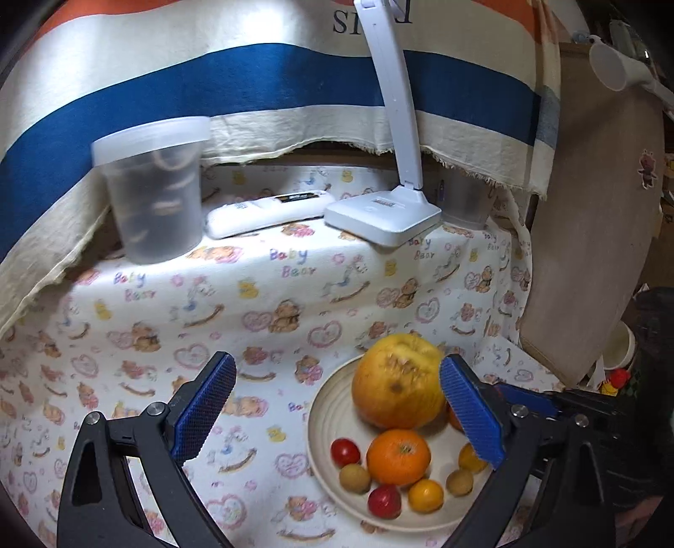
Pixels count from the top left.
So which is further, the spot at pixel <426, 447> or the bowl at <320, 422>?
The bowl at <320, 422>.
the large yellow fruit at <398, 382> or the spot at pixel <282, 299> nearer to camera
The large yellow fruit at <398, 382>.
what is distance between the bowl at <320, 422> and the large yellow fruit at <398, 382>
8.2 centimetres.
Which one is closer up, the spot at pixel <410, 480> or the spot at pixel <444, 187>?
The spot at pixel <410, 480>.
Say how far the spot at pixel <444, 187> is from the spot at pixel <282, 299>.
24.0 centimetres.
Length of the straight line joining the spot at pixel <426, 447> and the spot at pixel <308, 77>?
34.5 centimetres.
